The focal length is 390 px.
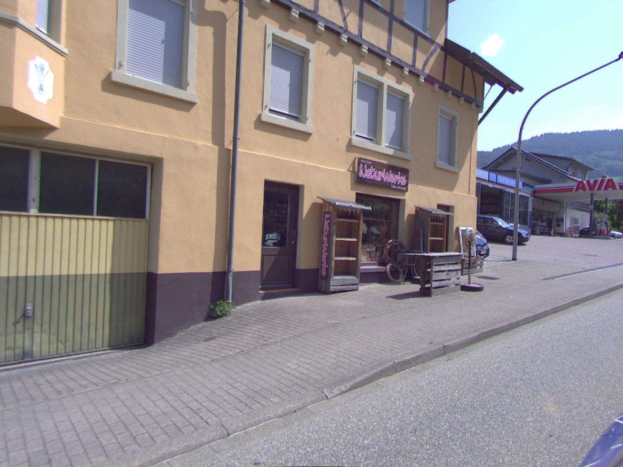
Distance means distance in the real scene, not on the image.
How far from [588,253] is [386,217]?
15051 mm

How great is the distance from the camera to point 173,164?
624cm

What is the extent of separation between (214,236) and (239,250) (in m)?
0.56

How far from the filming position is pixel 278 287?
7850 mm

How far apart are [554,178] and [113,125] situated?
4880cm

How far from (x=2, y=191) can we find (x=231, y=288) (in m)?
3.49

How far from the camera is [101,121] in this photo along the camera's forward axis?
5620 millimetres

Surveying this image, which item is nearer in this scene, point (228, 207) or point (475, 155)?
point (228, 207)

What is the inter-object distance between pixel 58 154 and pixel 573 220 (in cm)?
5561

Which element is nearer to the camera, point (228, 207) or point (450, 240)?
point (228, 207)

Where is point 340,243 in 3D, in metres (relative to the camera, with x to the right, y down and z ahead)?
(0.65, 0.21, 8.63)

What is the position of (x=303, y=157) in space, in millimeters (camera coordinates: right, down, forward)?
(-158, -1533, 8038)

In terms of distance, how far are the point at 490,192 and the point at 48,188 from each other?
40033 mm

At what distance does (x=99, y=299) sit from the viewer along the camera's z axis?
5.88m

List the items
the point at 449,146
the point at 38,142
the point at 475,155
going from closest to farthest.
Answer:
the point at 38,142, the point at 449,146, the point at 475,155

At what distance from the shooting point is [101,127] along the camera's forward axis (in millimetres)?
5588

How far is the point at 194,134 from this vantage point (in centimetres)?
652

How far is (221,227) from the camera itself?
6872mm

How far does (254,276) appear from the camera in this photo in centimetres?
729

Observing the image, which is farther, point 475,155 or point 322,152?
point 475,155

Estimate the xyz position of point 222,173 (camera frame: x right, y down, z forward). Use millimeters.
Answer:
(-1568, -1017, 6846)

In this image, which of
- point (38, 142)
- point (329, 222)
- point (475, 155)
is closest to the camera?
point (38, 142)

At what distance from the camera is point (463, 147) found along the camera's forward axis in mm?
12180
